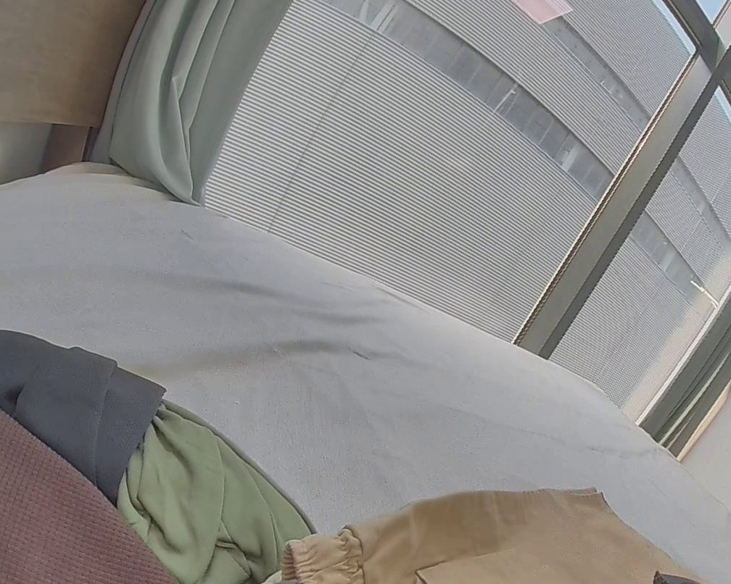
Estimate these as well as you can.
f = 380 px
Which is the closer of the two, the spot at <592, 92> or the spot at <495, 431>?
[1] the spot at <592, 92>
[2] the spot at <495, 431>
2
Which sits closer to the camera, the spot at <692, 337> or the spot at <386, 383>, in this frame?
[1] the spot at <386, 383>
[2] the spot at <692, 337>
1
Which sits closer to the camera, the spot at <136, 485> or the spot at <199, 266>, in this frame?
[1] the spot at <199, 266>
[2] the spot at <136, 485>
2
Could you estimate how far the spot at <413, 496> is from the camera?
[1] 28.1 cm
[2] 85.1 cm
[3] 48.9 cm
1
Between the spot at <413, 496> and the spot at <199, 266>, how far is it?
[1] 45.1 cm
[2] 92.7 cm
[3] 21.9 cm
[4] 10.7 cm
1
